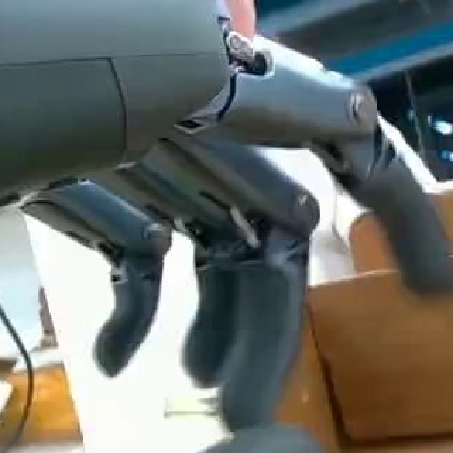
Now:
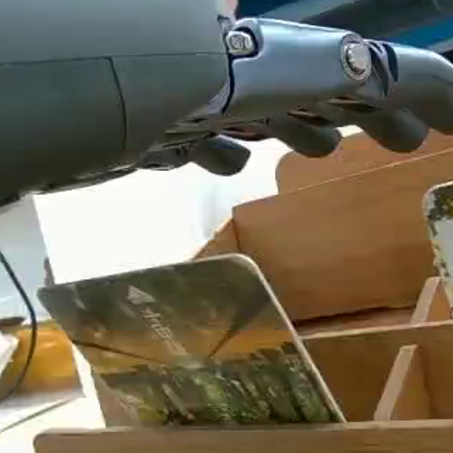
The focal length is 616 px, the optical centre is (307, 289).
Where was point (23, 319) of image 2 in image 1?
[15, 362]
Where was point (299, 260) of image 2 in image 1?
[393, 362]
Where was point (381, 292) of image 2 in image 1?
out of view
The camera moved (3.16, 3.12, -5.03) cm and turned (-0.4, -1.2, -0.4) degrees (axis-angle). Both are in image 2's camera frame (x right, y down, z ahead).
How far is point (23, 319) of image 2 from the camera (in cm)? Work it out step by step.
Match in image 1: (15, 362)
Lens distortion: small
Without the rotation = (15, 362) rotated by (0.4, 1.2, 0.4) degrees = (30, 355)
Parallax in y = 355 - 319 = 36 px
Pixels from centre = 355 - 289 = 66 px
Depth = (focal length × move down - pixels from centre × move ahead) / parallax = (616 × 3.12 - 66 × (-5.03)) / 36 = (1921.92 - (-331.98)) / 36 = 2253.9 / 36 = 62.6 cm
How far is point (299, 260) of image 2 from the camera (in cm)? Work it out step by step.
Match in image 1: (393, 362)
Lens distortion: small
Without the rotation = (393, 362) rotated by (0.4, 1.2, 0.4) degrees = (406, 359)
Parallax in x = 406 - 299 = 107 px
Pixels from centre = 406 - 307 = 99 px
Depth = (focal length × move right - pixels from centre × move ahead) / parallax = (616 × 3.16 - 99 × (-5.03)) / 107 = (1946.56 - (-497.97)) / 107 = 2444.53 / 107 = 22.8 cm
